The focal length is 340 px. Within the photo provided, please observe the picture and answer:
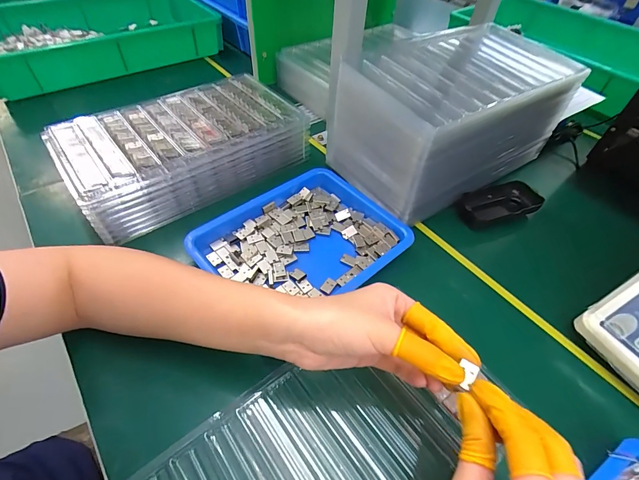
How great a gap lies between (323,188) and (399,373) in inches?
10.79

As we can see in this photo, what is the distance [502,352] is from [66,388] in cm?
139.7

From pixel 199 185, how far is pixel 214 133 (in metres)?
0.07

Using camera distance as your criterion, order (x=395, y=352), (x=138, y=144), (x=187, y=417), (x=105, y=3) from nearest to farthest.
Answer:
(x=395, y=352), (x=187, y=417), (x=138, y=144), (x=105, y=3)

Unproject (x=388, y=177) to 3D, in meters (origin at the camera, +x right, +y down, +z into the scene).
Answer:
(0.081, -0.073, 0.398)

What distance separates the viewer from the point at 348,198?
44.7cm

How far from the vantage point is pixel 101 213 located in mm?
389

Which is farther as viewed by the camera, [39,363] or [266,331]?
[39,363]

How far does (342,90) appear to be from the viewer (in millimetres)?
408

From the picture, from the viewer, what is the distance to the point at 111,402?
28.9 cm

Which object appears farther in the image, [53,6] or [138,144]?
[53,6]

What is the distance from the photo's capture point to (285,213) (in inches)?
16.89

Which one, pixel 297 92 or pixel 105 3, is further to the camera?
pixel 105 3

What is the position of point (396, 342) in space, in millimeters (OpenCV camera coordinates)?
(51, 68, 225)

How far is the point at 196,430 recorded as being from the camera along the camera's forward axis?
273 mm

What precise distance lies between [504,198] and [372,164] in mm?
199

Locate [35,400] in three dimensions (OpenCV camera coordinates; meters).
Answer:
(-0.947, 0.534, 1.133)

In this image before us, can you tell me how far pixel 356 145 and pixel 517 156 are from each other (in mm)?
244

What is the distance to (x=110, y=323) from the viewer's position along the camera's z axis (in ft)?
0.98

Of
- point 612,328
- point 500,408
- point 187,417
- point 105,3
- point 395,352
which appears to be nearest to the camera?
point 500,408

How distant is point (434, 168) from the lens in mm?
361

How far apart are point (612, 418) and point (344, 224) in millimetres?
326

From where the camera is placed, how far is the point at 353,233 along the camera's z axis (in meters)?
0.42
